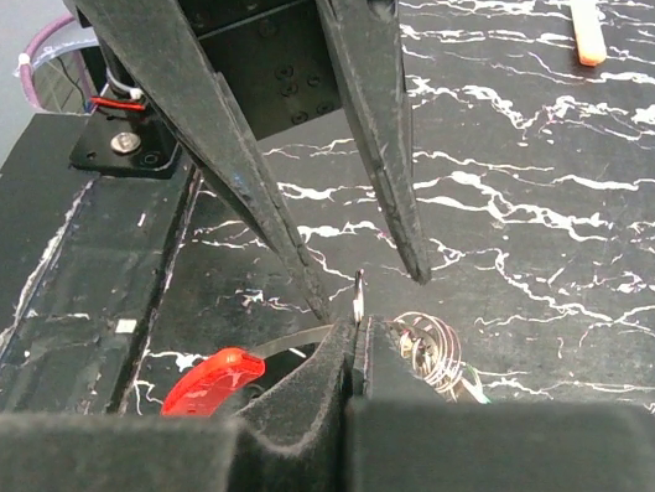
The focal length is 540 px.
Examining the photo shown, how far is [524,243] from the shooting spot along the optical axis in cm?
34.3

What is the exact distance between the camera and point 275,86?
0.14 m

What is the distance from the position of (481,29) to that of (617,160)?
196 mm

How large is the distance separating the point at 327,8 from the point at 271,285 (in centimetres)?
21.0

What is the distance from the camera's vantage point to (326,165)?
38.9cm

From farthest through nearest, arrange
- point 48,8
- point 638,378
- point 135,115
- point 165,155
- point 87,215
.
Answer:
point 48,8
point 135,115
point 165,155
point 87,215
point 638,378

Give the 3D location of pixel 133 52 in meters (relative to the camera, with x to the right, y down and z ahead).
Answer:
(-0.045, -0.045, 0.132)

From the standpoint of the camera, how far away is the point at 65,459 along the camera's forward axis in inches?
1.31

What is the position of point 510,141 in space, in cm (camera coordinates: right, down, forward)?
(14.2, -8.1, 40.6)

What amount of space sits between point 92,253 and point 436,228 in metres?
0.22

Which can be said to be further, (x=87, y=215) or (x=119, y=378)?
(x=87, y=215)

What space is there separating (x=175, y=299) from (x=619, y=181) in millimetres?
320

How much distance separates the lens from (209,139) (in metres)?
0.14

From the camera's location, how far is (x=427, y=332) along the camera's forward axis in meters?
0.30

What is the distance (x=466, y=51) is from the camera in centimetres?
48.2

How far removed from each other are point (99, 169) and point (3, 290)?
102mm

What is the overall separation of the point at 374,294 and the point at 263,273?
6.9 cm

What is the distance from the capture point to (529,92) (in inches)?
17.50

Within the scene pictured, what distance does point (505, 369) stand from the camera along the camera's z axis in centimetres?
28.8

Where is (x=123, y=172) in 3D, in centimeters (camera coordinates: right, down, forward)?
(-13.8, -4.9, 38.4)

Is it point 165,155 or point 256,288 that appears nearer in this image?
point 256,288

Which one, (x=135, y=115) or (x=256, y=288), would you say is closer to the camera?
(x=256, y=288)

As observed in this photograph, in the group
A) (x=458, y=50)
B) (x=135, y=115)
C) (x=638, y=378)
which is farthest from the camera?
(x=458, y=50)
